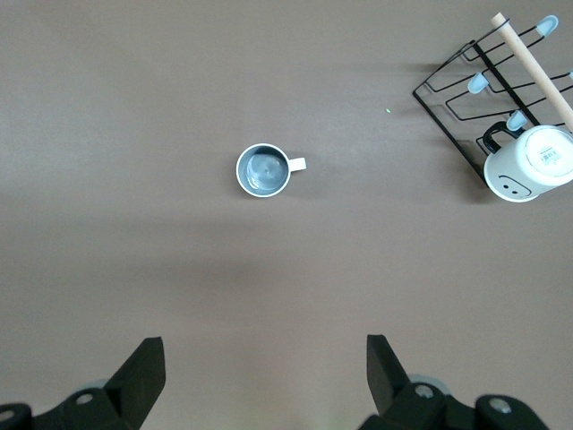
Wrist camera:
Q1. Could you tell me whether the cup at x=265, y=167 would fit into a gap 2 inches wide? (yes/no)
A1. no

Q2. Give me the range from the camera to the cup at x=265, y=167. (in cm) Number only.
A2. 62.0

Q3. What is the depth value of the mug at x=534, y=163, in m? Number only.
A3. 0.470

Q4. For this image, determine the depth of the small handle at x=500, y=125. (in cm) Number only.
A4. 51.1

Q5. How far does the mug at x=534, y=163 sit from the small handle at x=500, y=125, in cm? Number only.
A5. 7.8

